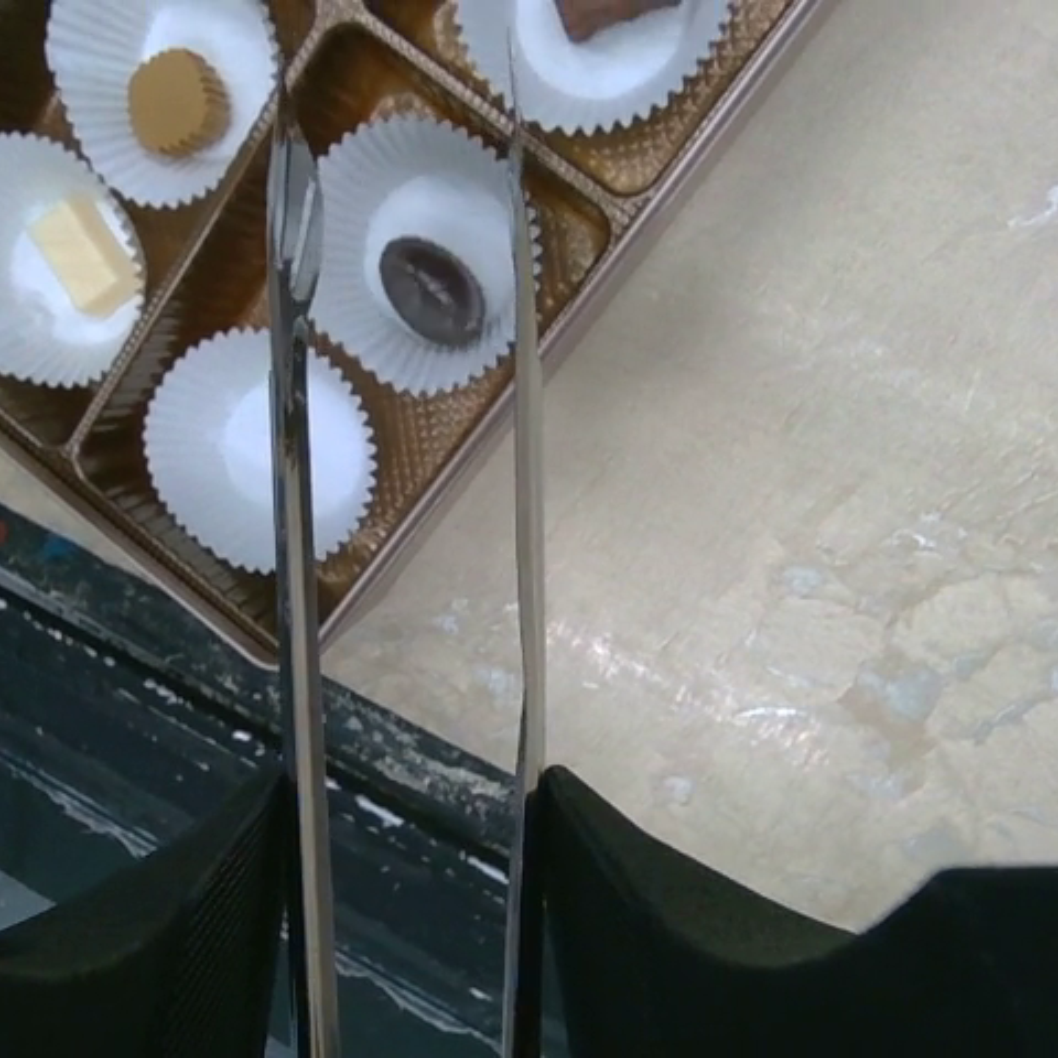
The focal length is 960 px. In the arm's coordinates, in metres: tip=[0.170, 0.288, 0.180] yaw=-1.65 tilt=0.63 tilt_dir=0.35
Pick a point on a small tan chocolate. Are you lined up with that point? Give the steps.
Small tan chocolate: pixel (177, 93)
Where the gripper would land if it went straight down: (572, 564)
Gap right in the picture: about -0.118 m
Gap up in the picture: about 0.145 m
Picture right, in the arm's axes = (cos(yaw), sin(yaw)) = (cos(-1.65), sin(-1.65)) = (-0.079, -0.997)
Picture up, in the arm's axes = (-sin(yaw), cos(yaw)) = (0.997, -0.079)
Move = gap right * picture right + gap up * picture up = -0.118 * (-0.079, -0.997) + 0.145 * (0.997, -0.079) = (0.154, 0.106) m
New position = tip + move = (0.170, 0.288) + (0.154, 0.106) = (0.324, 0.394) m
Distance to move = sqrt(0.154^2 + 0.106^2) = 0.187 m
Lined up (within 0.02 m)? 0.187 >= 0.02, so no
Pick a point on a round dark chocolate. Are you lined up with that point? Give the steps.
Round dark chocolate: pixel (430, 287)
Where the gripper would land if it went straight down: (572, 564)
Gap right in the picture: about -0.040 m
Gap up in the picture: about 0.086 m
Picture right, in the arm's axes = (cos(yaw), sin(yaw)) = (cos(-1.65), sin(-1.65)) = (-0.079, -0.997)
Picture up, in the arm's axes = (-sin(yaw), cos(yaw)) = (0.997, -0.079)
Move = gap right * picture right + gap up * picture up = -0.040 * (-0.079, -0.997) + 0.086 * (0.997, -0.079) = (0.089, 0.033) m
New position = tip + move = (0.170, 0.288) + (0.089, 0.033) = (0.259, 0.321) m
Distance to move = sqrt(0.089^2 + 0.033^2) = 0.095 m
Lined up (within 0.02 m)? 0.095 >= 0.02, so no
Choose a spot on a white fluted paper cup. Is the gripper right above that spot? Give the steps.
White fluted paper cup: pixel (14, 325)
Where the gripper would land if it went straight down: (572, 564)
Gap right in the picture: about -0.184 m
Gap up in the picture: about 0.078 m
Picture right, in the arm's axes = (cos(yaw), sin(yaw)) = (cos(-1.65), sin(-1.65)) = (-0.079, -0.997)
Picture up, in the arm's axes = (-sin(yaw), cos(yaw)) = (0.997, -0.079)
Move = gap right * picture right + gap up * picture up = -0.184 * (-0.079, -0.997) + 0.078 * (0.997, -0.079) = (0.092, 0.177) m
New position = tip + move = (0.170, 0.288) + (0.092, 0.177) = (0.262, 0.465) m
Distance to move = sqrt(0.092^2 + 0.177^2) = 0.199 m
Lined up (within 0.02 m)? 0.199 >= 0.02, so no
